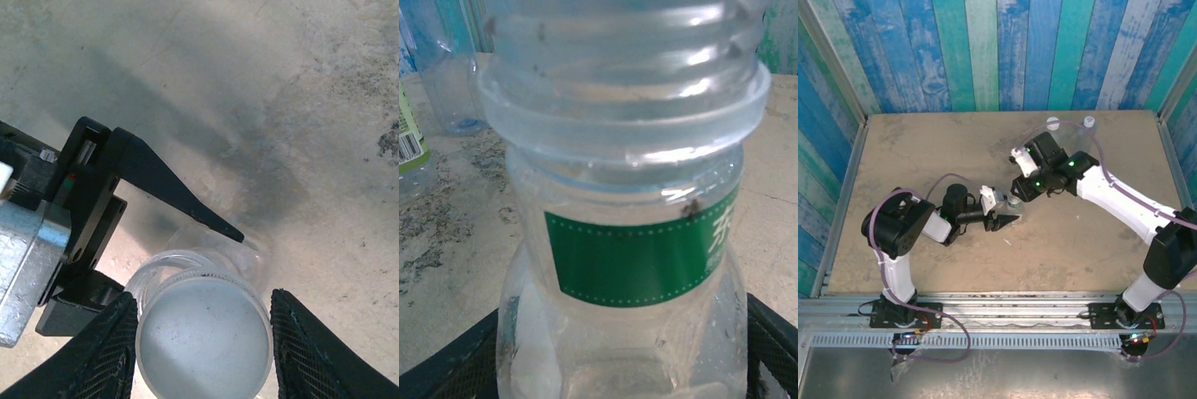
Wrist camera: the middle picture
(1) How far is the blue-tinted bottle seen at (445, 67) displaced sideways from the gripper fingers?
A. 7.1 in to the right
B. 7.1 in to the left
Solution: B. 7.1 in to the left
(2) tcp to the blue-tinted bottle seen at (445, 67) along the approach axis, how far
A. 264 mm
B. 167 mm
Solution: A. 264 mm
